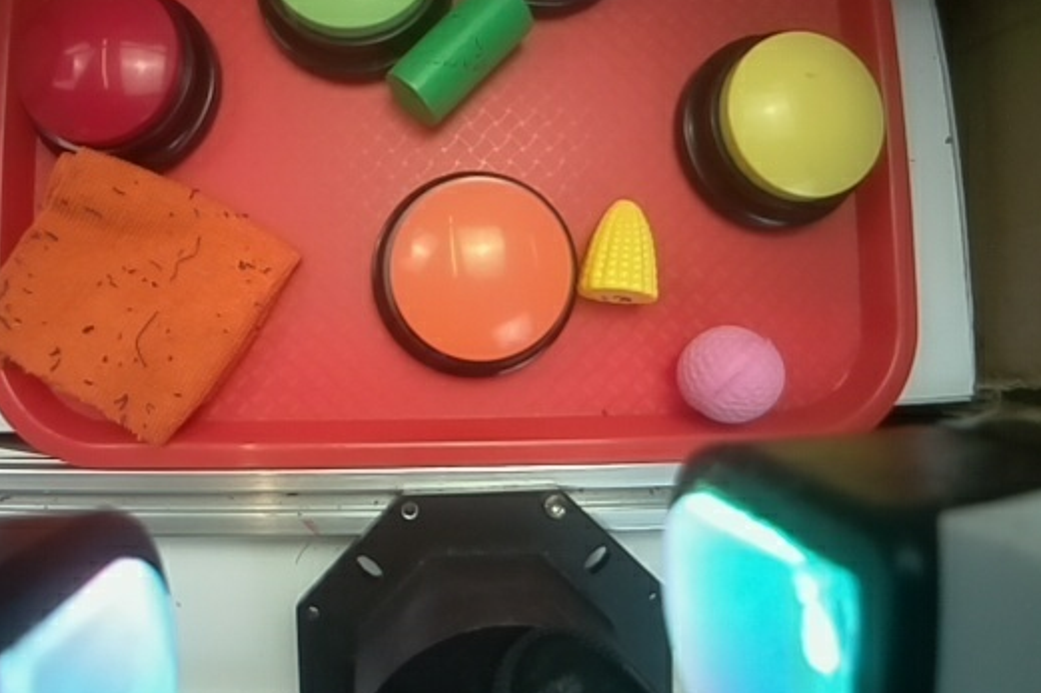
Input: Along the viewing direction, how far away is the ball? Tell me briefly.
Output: 10.2 in, roughly.
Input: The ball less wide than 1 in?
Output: no
